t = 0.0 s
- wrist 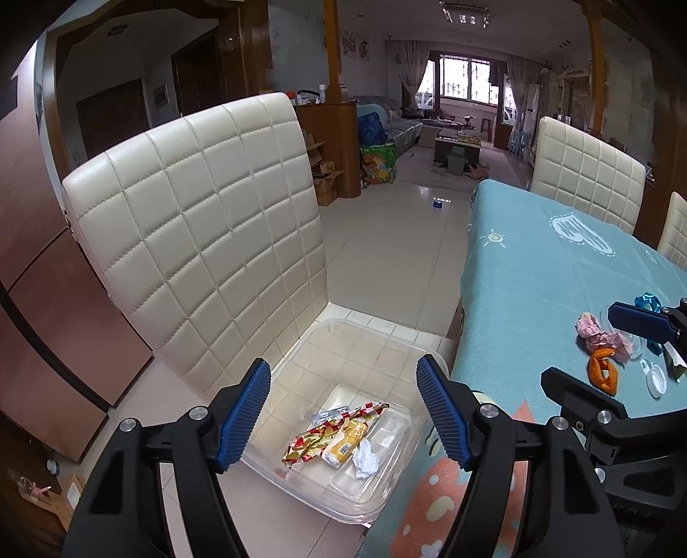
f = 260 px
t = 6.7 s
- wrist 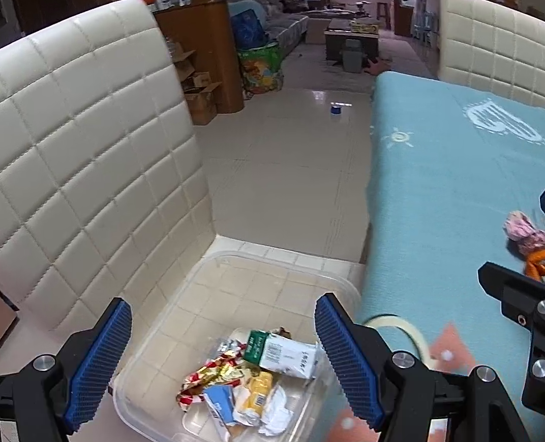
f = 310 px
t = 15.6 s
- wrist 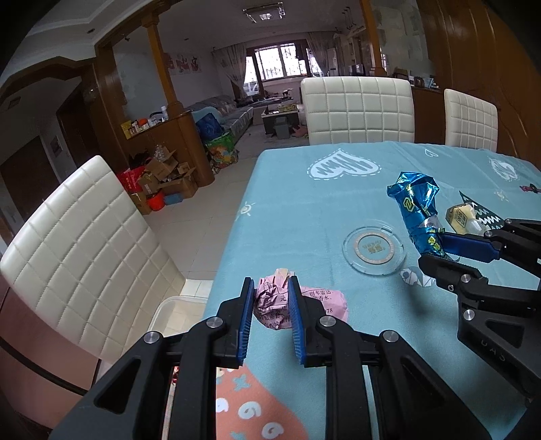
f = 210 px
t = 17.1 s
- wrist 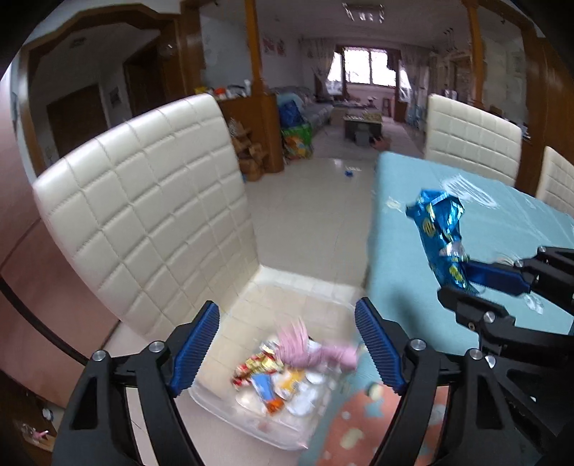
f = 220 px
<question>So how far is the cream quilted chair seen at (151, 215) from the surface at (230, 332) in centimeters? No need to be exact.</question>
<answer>Approx. 35 cm.</answer>
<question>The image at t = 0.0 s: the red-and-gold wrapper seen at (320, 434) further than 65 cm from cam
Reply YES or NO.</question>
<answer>NO.</answer>
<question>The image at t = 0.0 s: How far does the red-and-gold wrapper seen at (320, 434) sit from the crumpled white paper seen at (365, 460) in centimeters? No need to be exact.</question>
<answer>Approx. 9 cm.</answer>
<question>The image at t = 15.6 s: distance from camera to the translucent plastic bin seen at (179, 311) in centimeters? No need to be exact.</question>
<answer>Approx. 45 cm.</answer>
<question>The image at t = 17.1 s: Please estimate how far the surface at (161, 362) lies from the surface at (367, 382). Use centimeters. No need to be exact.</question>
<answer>Approx. 16 cm.</answer>
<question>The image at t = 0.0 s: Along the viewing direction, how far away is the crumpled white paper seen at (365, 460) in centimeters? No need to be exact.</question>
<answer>Approx. 36 cm.</answer>
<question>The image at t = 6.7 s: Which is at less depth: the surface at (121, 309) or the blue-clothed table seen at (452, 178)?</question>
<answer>The surface at (121, 309).</answer>
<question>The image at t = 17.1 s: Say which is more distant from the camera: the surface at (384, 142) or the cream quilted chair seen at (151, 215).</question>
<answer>The surface at (384, 142).</answer>
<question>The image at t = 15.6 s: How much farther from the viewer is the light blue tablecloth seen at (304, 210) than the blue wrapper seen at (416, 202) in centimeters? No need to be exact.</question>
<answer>Approx. 21 cm.</answer>
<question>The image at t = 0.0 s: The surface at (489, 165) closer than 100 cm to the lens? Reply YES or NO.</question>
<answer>NO.</answer>
